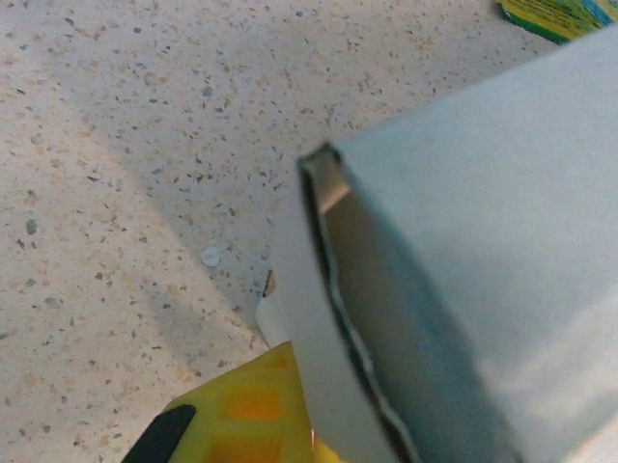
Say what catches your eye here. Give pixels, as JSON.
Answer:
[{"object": "upright box wall", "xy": [319, 367]}]

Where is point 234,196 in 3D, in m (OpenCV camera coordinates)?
(-0.031, -0.014, 0.155)

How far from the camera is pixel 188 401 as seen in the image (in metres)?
0.065

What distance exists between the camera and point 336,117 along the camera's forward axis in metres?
0.174

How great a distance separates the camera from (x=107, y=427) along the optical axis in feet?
0.417

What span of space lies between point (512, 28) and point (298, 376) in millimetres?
236

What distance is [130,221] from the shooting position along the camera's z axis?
0.468 ft

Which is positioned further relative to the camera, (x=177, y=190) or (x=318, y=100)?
(x=318, y=100)

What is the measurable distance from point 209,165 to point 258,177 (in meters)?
0.021

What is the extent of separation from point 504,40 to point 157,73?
18.8 cm

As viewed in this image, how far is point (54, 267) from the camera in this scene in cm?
13.3

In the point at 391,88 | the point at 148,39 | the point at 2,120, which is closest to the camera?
the point at 2,120

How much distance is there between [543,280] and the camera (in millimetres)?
55

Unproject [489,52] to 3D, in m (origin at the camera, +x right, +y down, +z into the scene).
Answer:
(0.100, -0.099, 0.207)

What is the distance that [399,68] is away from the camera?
189 millimetres

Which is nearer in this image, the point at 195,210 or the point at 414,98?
the point at 195,210

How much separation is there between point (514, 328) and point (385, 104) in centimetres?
15.0

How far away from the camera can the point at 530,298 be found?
0.177 ft
